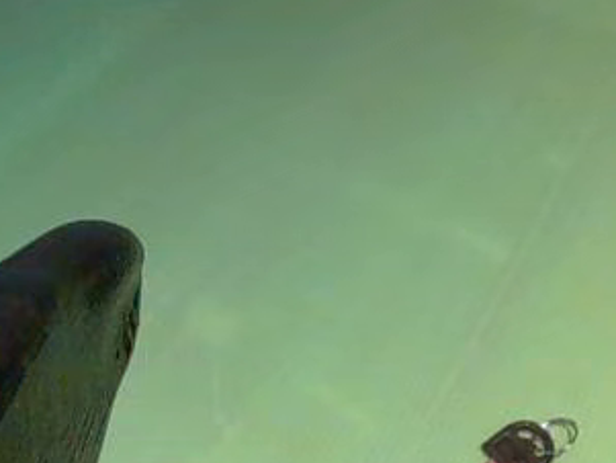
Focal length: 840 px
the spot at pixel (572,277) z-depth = 342 mm
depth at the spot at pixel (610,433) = 293 mm
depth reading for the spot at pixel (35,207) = 406 mm
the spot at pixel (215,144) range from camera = 423 mm
